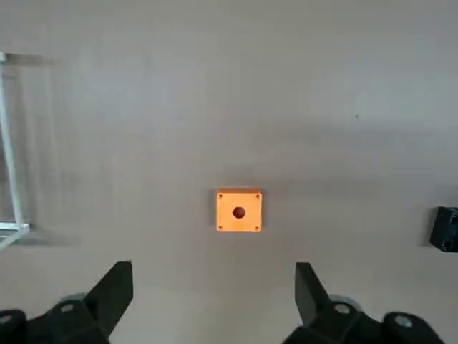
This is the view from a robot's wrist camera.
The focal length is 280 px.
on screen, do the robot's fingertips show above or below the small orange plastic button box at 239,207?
Below.
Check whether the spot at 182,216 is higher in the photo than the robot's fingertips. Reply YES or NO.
YES.
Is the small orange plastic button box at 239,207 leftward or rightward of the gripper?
Right.
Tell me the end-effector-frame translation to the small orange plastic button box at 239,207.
Right 0.019 metres / down 0.045 metres / forward 0.324 metres.
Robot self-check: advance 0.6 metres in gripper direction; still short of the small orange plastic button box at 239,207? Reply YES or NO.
NO.
